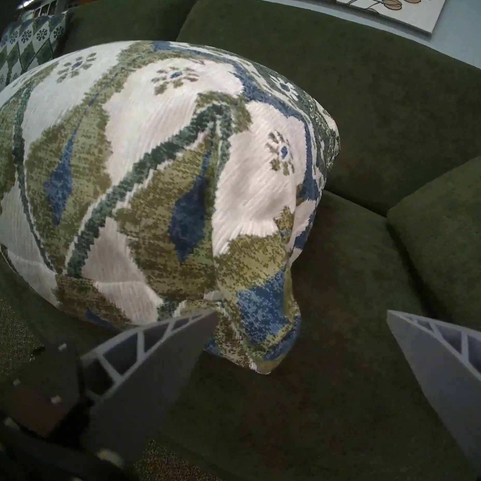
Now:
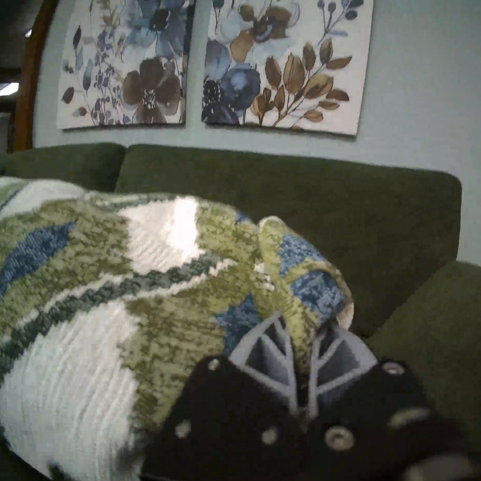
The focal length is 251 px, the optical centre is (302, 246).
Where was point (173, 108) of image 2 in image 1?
out of view
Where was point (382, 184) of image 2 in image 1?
[445, 70]
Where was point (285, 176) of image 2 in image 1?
[350, 38]
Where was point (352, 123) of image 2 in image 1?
[430, 21]
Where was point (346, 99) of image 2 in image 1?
out of view
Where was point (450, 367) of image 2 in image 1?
[467, 212]
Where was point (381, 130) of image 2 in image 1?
[457, 36]
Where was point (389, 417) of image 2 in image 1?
on the gripper
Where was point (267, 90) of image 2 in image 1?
out of view
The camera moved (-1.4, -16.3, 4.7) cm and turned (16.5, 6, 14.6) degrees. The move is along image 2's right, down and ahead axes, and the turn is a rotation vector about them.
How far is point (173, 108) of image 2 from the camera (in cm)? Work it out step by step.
In image 1: out of view, so can't triangulate
Depth by eye: about 95.3 cm
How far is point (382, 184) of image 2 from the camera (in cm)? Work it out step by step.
In image 1: (445, 70)
Lens distortion: too large to triangulate
Depth by eye: about 61.8 cm
